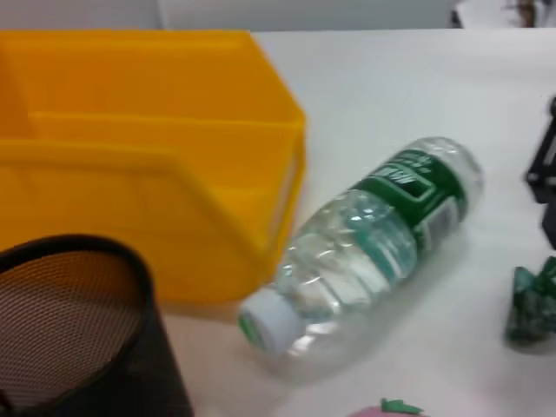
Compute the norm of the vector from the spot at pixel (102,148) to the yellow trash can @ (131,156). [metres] 0.013 m.
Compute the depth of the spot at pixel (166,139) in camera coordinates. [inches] 15.1 in.
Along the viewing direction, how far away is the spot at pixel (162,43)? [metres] 0.344 m.
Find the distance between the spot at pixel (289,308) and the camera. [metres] 0.261 m.
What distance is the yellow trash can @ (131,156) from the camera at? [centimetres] 23.8 cm.
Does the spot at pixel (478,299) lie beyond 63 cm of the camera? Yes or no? No.
